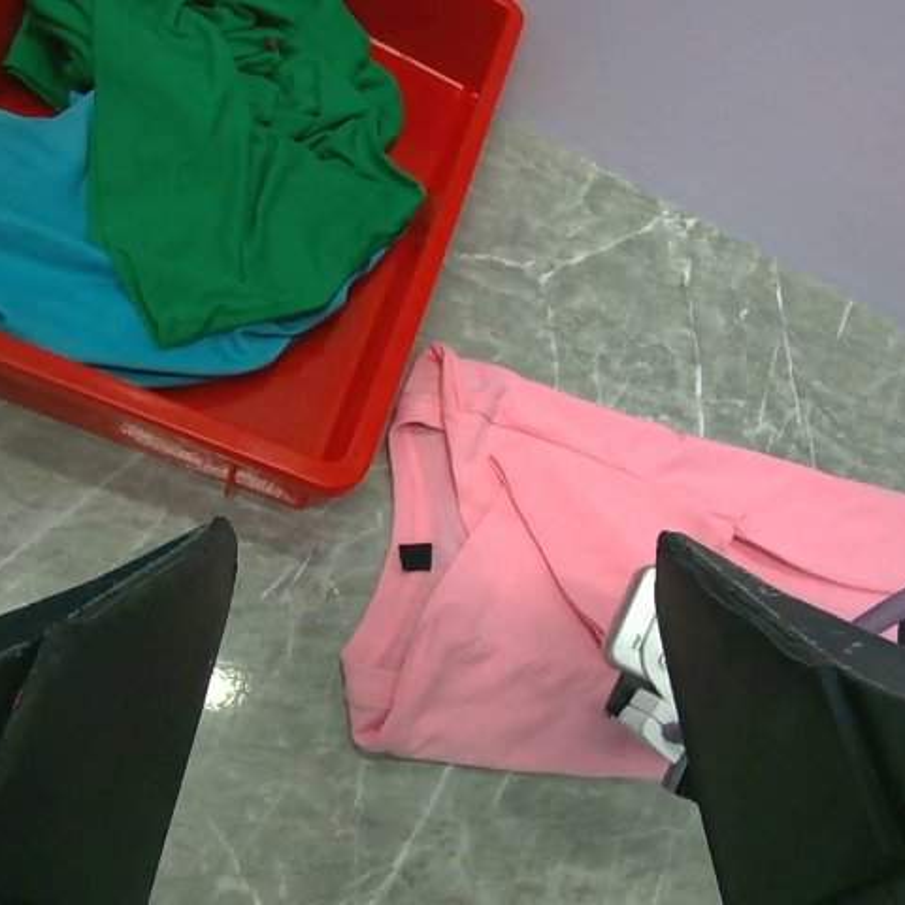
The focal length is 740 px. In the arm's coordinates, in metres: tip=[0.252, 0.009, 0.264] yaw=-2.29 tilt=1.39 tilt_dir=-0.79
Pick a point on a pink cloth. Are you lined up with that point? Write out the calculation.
Pink cloth: at (540, 491)
Going straight down, the gripper lands at: (261, 722)
Error right in the picture: about 0.149 m
Error up in the picture: about 0.148 m
Picture right, in the arm's axes = (cos(yaw), sin(yaw)) = (cos(-2.29), sin(-2.29)) = (-0.659, -0.752)
Picture up, in the arm's axes = (-sin(yaw), cos(yaw)) = (0.752, -0.659)
Move = error right * picture right + error up * picture up = 0.149 * (-0.659, -0.752) + 0.148 * (0.752, -0.659) = (0.013, -0.210) m
Target = tip + move = (0.252, 0.009) + (0.013, -0.210) = (0.265, -0.201) m
Distance to move = sqrt(0.013^2 + (-0.210)^2) = 0.210 m
Lined up (within 0.02 m)? 0.210 >= 0.02, so no
